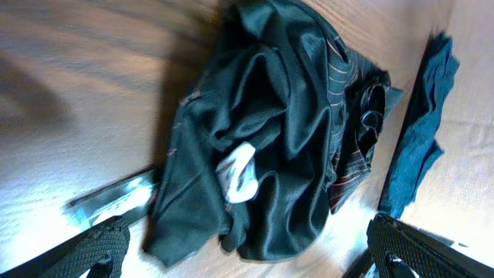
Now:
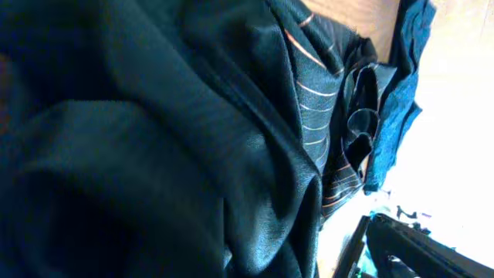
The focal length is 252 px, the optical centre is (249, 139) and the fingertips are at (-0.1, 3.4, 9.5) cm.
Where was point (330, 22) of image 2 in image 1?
[356, 54]
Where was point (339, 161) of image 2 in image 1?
[352, 147]
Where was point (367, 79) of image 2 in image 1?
[378, 93]
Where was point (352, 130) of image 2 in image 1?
[364, 124]
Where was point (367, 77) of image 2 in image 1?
[378, 92]
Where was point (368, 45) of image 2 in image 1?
[385, 76]
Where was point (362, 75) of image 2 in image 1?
[374, 90]
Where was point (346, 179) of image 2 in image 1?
[356, 162]
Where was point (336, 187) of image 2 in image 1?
[349, 168]
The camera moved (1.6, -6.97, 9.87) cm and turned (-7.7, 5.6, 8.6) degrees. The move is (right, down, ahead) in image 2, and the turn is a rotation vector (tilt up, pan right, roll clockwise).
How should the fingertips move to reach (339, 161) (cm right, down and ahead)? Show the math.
Match in image 1: (352, 147)
Lens distortion: small
Corrected for the turn = (352, 147) rotated by (7.7, -5.6, -8.6) degrees = (323, 100)
Shift in y = 100 - 161 = -61 px
Pixels from centre = 100 - 139 = -39 px
Depth = (focal length * move down - pixels from centre * move ahead) / shift = (252 * (-6.97) - (-39) * 9.87) / (-61) = (-1756.44 - (-384.93)) / (-61) = -1371.51 / (-61) = 22.5 cm
Right of the camera = (x - centre x) * depth / focal length = (339 - 249) * 22.5 / 252 = 8.0 cm
Down from the camera = (y - centre y) * depth / focal length = (161 - 139) * 22.5 / 252 = 2.0 cm
Offset = (right, down, depth) - fingertips = (8.0, 2.0, 22.5) - (-0.1, 3.4, 9.5) = (8.1, -1.4, 13.0) cm
Would closing now pinch that exact spot? no
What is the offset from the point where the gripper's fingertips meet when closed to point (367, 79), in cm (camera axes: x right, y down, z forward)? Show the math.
Match in image 1: (378, 93)
Lens distortion: small
Corrected for the turn = (378, 93) rotated by (7.7, -5.6, -8.6) degrees = (342, 43)
Shift in y = 43 - 79 = -36 px
Pixels from centre = 43 - 139 = -96 px
Depth = (focal length * move down - pixels from centre * move ahead) / shift = (252 * (-6.97) - (-96) * 9.87) / (-36) = (-1756.44 - (-947.52)) / (-36) = -808.92 / (-36) = 22.5 cm
Right of the camera ≈ 10.7 cm
Down from the camera ≈ -5.5 cm
Offset = (right, down, depth) - fingertips = (10.7, -5.5, 22.5) - (-0.1, 3.4, 9.5) = (10.8, -8.9, 13.0) cm
Would closing now pinch that exact spot? no
